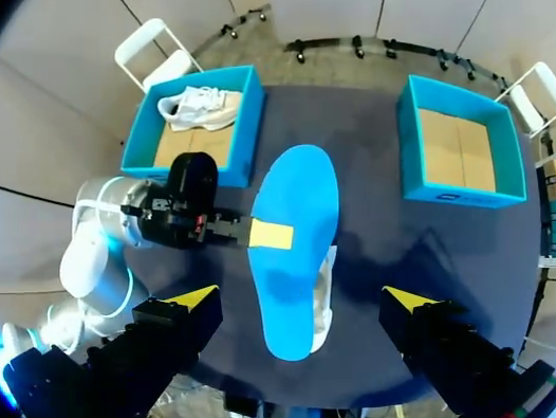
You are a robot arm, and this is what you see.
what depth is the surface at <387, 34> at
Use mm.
The camera is 1251 millimeters from the surface at <387, 34>.
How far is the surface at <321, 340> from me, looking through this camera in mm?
Close to 453 millimeters.
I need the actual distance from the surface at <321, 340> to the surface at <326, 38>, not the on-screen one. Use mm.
That's roughly 2136 millimeters.
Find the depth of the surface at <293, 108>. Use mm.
604 millimeters, roughly.
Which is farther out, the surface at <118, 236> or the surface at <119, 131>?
The farther one is the surface at <119, 131>.
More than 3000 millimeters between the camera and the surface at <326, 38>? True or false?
False
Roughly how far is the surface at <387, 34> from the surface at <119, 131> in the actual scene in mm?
About 2327 millimeters.
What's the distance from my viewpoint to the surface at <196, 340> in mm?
Around 79 millimeters.
